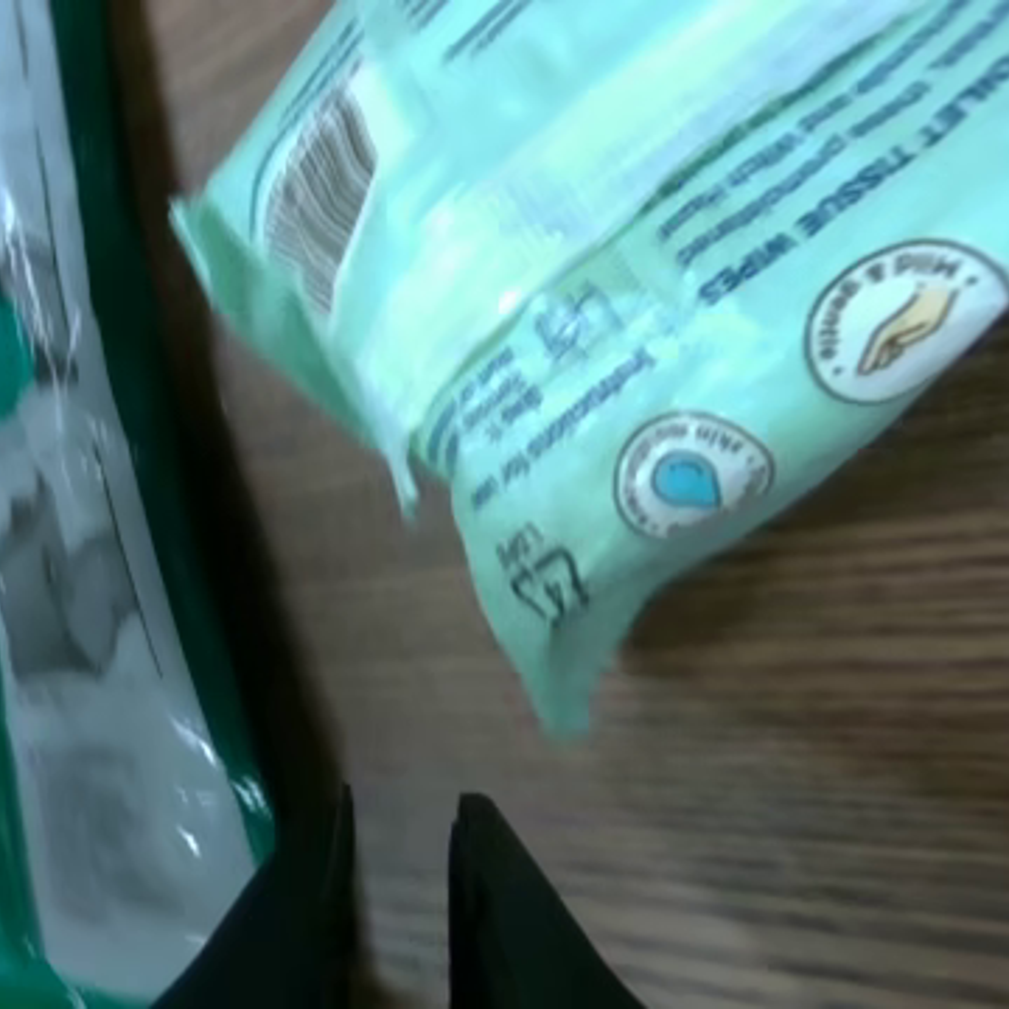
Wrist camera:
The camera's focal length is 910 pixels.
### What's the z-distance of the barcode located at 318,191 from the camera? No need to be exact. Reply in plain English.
Roughly 98 mm.

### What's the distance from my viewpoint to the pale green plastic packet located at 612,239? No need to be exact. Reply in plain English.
About 79 mm.

